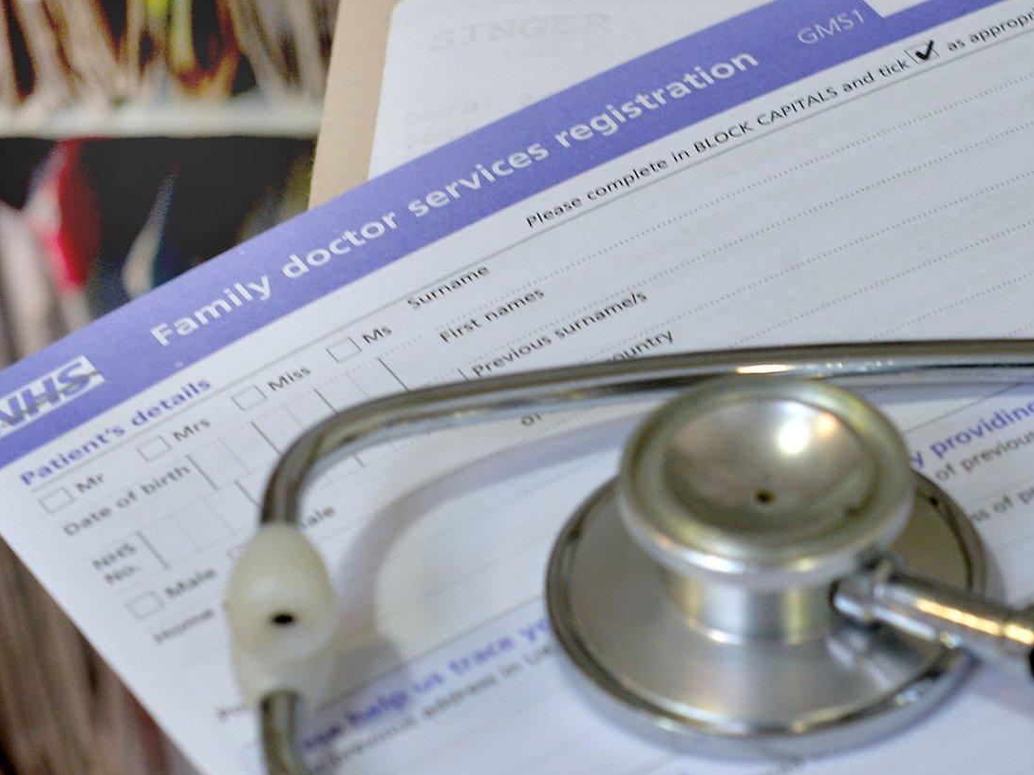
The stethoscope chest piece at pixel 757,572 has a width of 4.9 cm.
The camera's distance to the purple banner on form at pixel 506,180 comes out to 35.8 cm.
